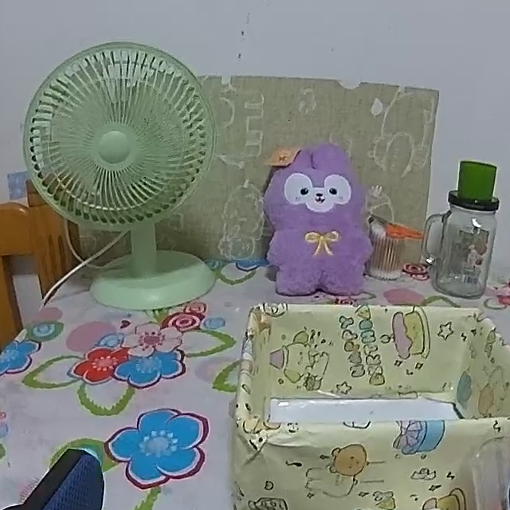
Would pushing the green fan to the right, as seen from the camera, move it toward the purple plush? yes
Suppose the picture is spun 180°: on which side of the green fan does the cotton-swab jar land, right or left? left
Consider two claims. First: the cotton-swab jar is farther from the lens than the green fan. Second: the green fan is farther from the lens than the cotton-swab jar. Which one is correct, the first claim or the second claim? the first claim
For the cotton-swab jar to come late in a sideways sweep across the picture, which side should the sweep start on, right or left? left
